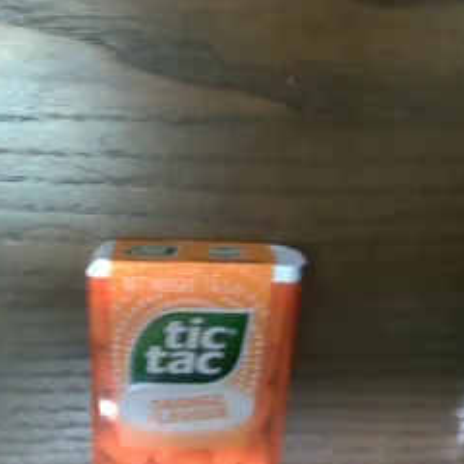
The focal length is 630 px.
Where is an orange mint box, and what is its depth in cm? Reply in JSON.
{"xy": [194, 300], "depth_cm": 11.2}
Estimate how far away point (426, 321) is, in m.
0.13
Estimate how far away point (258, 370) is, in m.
0.12
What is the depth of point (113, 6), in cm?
11.4
